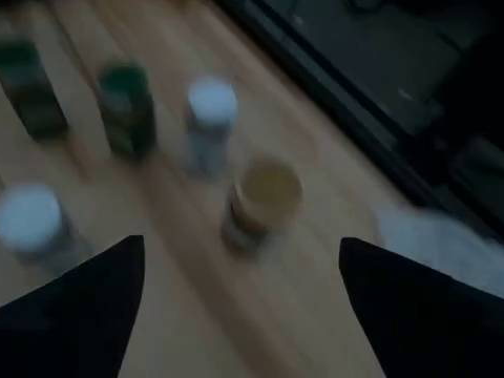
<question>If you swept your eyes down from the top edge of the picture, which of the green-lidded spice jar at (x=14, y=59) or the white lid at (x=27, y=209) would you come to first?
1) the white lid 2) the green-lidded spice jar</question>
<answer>2</answer>
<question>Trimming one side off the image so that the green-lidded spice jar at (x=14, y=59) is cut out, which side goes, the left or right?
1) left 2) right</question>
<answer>1</answer>
